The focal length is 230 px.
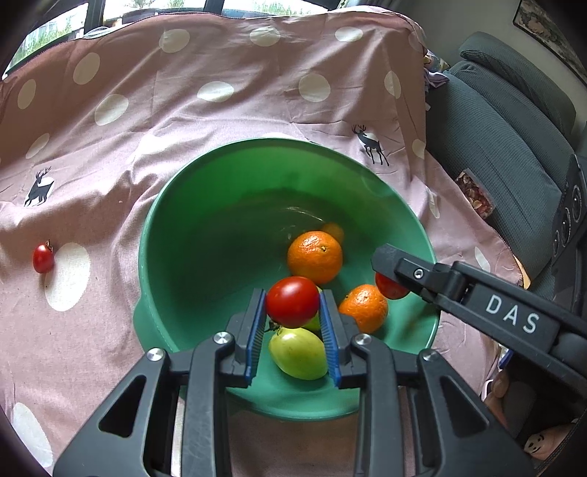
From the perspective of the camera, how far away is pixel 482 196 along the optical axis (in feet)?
1.247

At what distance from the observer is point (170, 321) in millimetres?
91

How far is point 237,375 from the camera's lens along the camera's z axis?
0.064 m

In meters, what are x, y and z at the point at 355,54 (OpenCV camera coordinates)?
(0.136, -0.410, 0.358)

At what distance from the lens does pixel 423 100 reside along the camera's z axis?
1.391 ft

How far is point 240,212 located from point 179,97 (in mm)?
284

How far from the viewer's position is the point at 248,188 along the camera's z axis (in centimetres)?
20.2

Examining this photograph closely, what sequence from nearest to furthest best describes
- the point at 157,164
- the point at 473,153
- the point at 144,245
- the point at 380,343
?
the point at 380,343 < the point at 144,245 < the point at 157,164 < the point at 473,153

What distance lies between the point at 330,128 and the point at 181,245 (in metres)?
0.361

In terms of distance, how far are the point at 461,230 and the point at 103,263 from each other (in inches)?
23.40

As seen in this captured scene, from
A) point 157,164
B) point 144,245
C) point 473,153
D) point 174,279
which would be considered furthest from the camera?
point 473,153

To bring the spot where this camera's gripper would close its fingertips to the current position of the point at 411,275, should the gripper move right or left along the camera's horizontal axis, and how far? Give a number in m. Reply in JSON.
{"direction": "right", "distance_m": 0.057}

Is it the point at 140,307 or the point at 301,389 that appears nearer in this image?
the point at 140,307

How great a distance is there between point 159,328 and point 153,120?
1.114 feet

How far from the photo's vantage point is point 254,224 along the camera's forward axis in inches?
8.26

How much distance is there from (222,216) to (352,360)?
6.32 inches

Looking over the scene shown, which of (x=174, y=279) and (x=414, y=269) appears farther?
(x=174, y=279)

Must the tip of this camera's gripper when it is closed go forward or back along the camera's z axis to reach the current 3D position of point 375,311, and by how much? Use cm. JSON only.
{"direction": "forward", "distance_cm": 2.6}

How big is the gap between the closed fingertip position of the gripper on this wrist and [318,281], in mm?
49

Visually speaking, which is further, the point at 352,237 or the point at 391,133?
the point at 391,133

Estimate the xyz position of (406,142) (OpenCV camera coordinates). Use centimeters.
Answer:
(25.8, -22.4, 43.8)

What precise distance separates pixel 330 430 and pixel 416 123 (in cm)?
61.4

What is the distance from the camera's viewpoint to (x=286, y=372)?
135mm

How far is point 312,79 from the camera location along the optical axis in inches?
14.83

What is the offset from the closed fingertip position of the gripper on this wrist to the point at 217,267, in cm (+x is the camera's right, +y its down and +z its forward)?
(-6.3, -1.2, 4.6)

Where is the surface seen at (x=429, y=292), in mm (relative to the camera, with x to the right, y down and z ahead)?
(58, 23, 82)

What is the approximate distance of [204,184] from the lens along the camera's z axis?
157 millimetres
